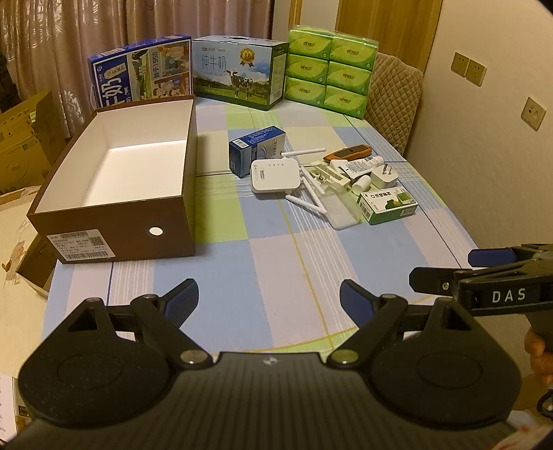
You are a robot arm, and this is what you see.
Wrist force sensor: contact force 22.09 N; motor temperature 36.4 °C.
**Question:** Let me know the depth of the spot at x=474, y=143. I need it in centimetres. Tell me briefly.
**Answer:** Approximately 74.2 cm.

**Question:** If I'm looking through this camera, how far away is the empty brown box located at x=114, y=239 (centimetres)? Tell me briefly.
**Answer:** 30.4 cm from the camera.

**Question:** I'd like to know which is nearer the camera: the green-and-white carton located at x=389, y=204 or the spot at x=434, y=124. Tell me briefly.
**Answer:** The green-and-white carton located at x=389, y=204 is nearer the lens.

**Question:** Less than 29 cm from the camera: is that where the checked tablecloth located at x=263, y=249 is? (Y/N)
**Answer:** N

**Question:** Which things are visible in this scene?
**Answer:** The view includes a table, a large brown box with a white interior, several cartons, assorted small items, chairs, curtains, wall sockets and a black gripper.

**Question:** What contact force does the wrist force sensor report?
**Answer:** 22.09 N

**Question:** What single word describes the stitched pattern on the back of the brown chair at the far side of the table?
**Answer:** Quilted

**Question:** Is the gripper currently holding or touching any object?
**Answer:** The gripper does not appear to be holding any object, as the space between its jaws is empty.

